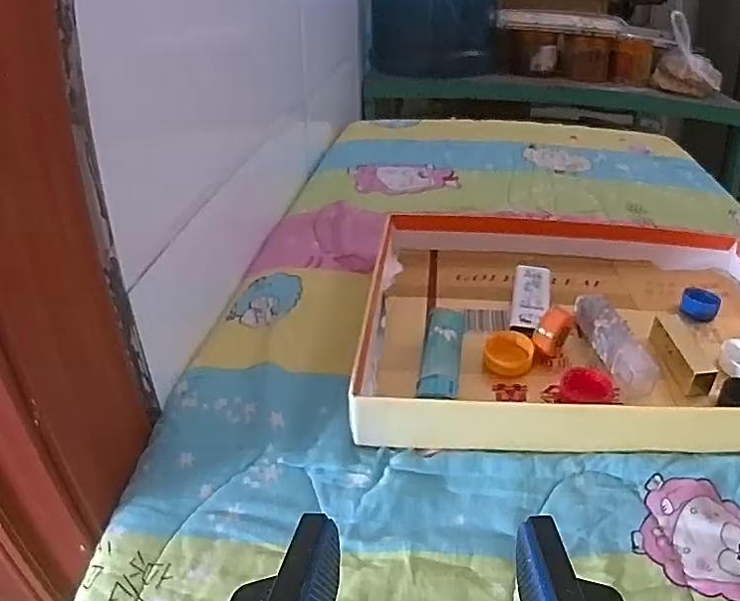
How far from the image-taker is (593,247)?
476mm

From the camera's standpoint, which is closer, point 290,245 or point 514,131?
point 290,245

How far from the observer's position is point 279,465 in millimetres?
304

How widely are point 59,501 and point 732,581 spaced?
321mm

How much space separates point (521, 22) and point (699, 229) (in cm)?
76.1

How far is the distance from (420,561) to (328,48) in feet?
2.39

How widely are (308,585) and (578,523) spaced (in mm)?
208

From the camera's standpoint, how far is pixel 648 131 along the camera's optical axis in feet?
6.64

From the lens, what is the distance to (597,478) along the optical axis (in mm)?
284

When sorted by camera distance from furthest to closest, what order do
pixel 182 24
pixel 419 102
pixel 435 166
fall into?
1. pixel 419 102
2. pixel 435 166
3. pixel 182 24

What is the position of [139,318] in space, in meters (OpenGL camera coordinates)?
(-0.127, -0.008, -0.322)

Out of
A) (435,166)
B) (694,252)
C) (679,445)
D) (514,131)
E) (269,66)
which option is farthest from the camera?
(514,131)

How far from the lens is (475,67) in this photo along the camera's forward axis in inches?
45.45

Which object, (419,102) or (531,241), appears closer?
(531,241)

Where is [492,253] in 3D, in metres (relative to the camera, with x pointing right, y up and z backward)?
(0.098, 0.039, -0.489)

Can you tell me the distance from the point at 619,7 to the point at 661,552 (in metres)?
2.27

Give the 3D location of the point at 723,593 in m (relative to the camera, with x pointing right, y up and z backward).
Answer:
(0.156, -0.127, -0.217)

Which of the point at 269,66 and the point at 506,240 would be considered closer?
the point at 506,240

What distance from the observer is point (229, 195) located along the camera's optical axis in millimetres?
459

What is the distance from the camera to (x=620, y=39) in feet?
3.68

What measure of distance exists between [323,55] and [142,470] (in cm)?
62.9

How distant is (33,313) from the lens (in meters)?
0.24

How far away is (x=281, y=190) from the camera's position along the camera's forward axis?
1.970 feet
